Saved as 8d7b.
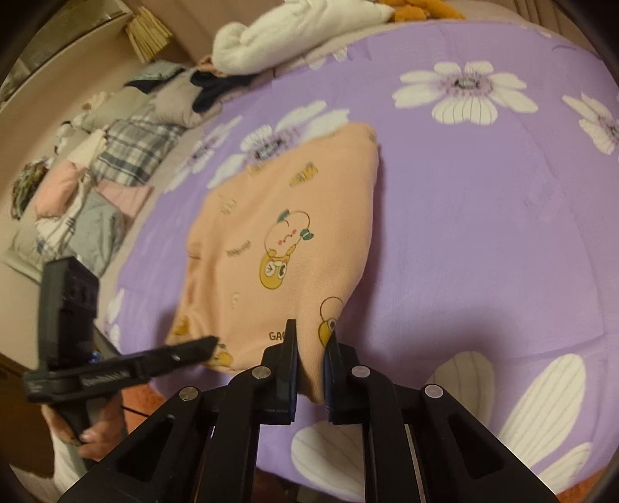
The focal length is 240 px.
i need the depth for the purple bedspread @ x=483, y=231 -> roughly 13.4cm
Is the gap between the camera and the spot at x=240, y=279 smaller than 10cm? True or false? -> false
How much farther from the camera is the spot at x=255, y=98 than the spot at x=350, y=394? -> roughly 48.3cm
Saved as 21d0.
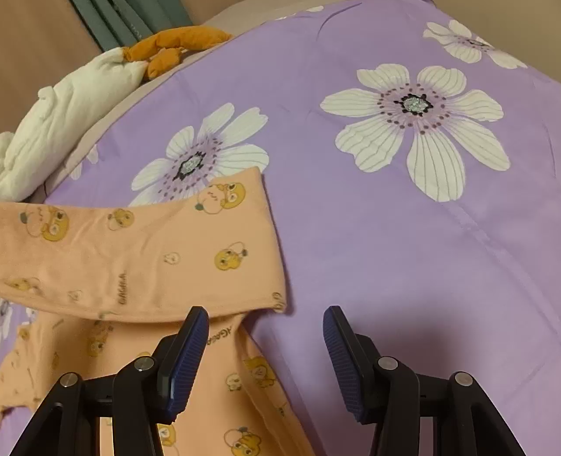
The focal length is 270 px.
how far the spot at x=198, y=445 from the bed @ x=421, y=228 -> roughly 22.0cm
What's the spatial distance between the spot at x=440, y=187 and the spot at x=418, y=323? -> roughly 11.5cm
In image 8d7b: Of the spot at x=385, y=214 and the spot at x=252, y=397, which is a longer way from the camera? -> the spot at x=385, y=214
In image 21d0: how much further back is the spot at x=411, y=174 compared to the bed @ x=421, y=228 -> roughly 3.1cm
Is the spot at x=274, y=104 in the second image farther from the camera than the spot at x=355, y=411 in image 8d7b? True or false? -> true
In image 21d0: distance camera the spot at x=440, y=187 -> roughly 19.3cm
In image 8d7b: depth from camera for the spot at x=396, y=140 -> roughly 21.7cm
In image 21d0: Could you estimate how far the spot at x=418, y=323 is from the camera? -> roughly 14.3cm
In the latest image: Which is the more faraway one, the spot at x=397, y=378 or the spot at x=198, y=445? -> the spot at x=198, y=445
